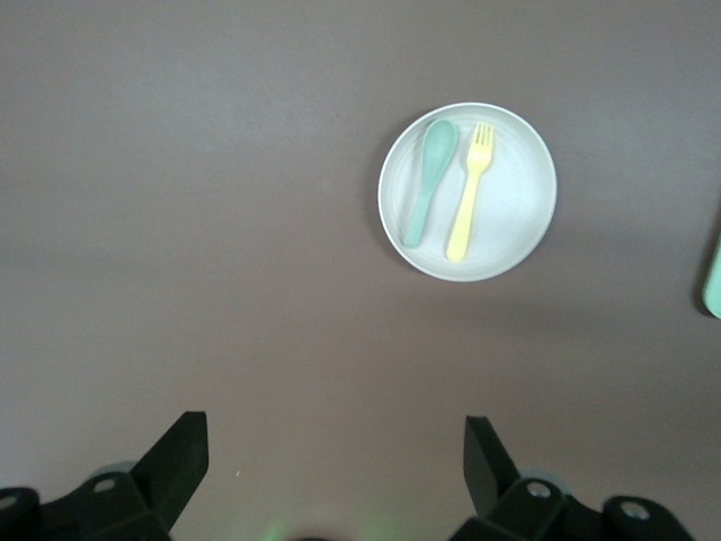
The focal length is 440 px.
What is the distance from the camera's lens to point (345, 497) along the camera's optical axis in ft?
2.070

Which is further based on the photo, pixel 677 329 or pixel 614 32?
pixel 677 329

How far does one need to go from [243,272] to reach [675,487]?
2.152 ft

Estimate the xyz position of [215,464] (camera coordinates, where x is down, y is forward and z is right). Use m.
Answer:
(0.274, 0.628, -0.215)

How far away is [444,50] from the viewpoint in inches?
18.88

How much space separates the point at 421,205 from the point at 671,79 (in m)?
0.304

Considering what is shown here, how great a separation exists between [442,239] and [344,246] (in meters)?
0.120

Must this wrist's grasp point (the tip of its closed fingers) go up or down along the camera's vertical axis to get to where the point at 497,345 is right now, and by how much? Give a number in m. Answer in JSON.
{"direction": "down", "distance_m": 0.028}

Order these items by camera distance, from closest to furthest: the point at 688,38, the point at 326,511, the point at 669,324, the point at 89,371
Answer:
the point at 688,38, the point at 669,324, the point at 89,371, the point at 326,511

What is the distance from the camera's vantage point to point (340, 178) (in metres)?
0.520

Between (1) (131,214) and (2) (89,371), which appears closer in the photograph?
(1) (131,214)

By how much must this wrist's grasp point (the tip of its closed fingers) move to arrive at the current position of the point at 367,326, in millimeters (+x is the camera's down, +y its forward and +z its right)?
(3, 399, 15)

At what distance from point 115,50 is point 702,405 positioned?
0.847 m

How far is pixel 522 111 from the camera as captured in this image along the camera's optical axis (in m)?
0.492

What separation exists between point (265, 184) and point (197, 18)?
0.635ft

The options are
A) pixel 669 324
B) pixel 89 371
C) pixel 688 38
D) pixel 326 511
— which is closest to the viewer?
pixel 688 38

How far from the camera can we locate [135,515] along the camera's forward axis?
3.62 inches

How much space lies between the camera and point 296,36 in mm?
482

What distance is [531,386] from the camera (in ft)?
1.879

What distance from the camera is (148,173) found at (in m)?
0.527

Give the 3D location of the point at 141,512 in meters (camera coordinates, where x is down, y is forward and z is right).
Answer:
(0.052, 0.095, -0.049)

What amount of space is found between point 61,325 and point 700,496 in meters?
0.905

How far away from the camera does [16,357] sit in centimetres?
60.0

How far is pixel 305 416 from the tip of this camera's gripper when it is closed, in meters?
0.461

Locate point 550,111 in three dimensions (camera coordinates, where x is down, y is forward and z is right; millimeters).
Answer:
(-186, 490, 210)

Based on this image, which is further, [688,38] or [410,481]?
[410,481]

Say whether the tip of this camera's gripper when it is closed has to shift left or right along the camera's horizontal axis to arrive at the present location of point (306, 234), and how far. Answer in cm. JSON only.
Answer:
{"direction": "left", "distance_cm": 6.0}
